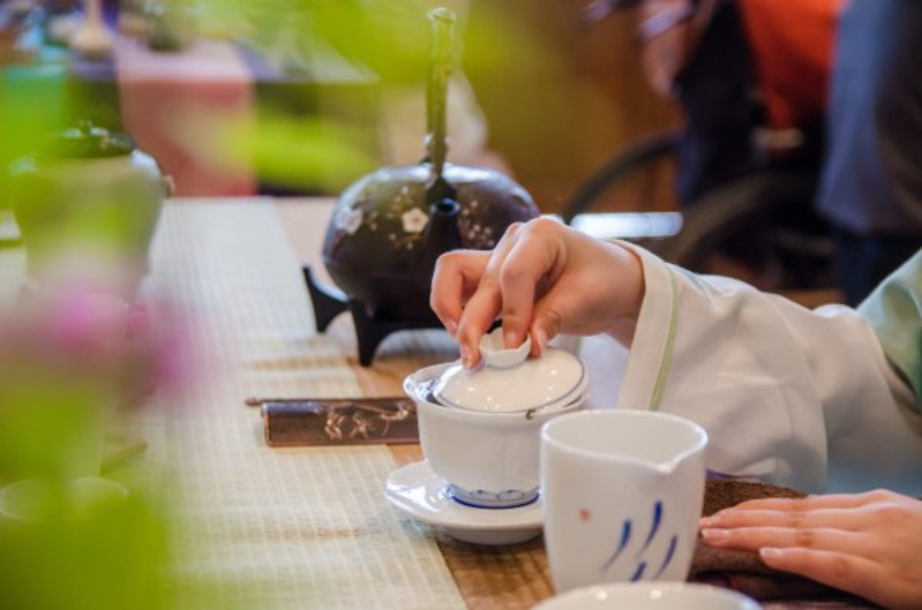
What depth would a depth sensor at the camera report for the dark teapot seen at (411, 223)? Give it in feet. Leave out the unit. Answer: 5.6
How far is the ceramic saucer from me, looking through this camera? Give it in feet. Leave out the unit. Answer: 4.1
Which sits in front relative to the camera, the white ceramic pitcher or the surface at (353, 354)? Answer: white ceramic pitcher
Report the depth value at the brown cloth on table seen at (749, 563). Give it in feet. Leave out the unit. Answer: 3.8
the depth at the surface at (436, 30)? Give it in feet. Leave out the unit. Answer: 5.5
